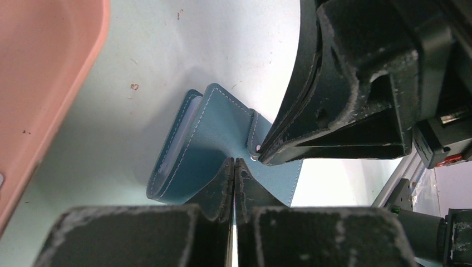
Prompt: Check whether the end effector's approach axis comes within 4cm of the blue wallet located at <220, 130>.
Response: yep

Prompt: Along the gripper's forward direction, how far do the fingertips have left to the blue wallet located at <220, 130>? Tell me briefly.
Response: The blue wallet located at <220, 130> is 1.4cm ahead.

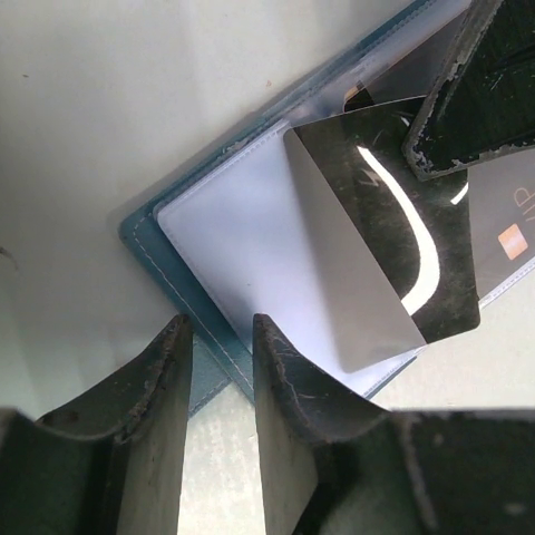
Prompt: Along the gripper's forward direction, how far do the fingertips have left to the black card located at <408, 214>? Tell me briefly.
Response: The black card located at <408, 214> is 3.0cm ahead.

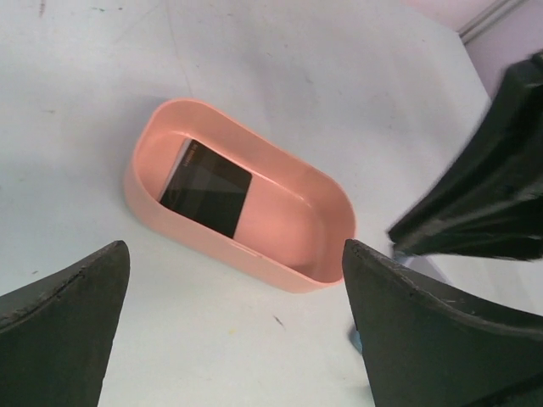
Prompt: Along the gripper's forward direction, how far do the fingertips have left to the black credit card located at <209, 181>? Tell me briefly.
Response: The black credit card located at <209, 181> is 12.6cm ahead.

